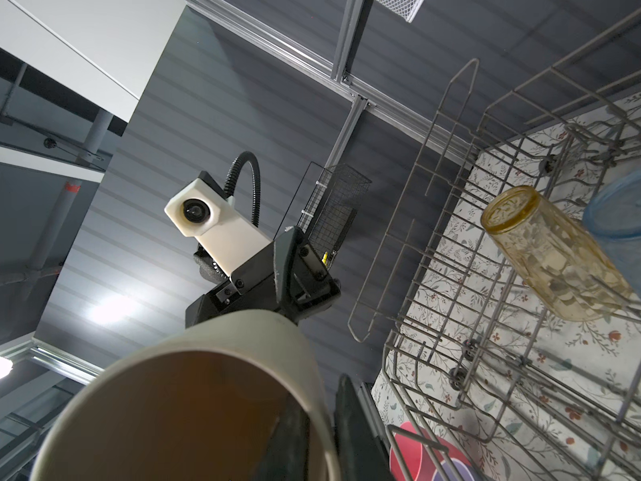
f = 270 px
Query: quick check: the point at [476, 280] or the point at [529, 247] closer to cam?
Result: The point at [529, 247] is in front.
Query: Ranking the point at [570, 310] and the point at [141, 106] by distance from the camera, which comes out farther?
Result: The farther one is the point at [141, 106].
Query: Is the point at [197, 116] more than 170 cm from where the picture was taken? Answer yes or no.
Result: no
Query: What's the camera depth reading for the point at [316, 129] in centimeters?
Result: 79.2 cm, roughly.
Query: Let me know whether the point at [292, 71] is farther from the camera than 130 cm. Answer yes or no.
Result: no
Query: I'd like to know the distance between the point at [141, 106] and the point at [570, 310]. In centimeters, please.
Result: About 98.8 cm.
Query: Compute the norm of the vector from the point at [197, 116] to the point at [476, 280]. In centimeters, please.
Result: About 81.3 cm.
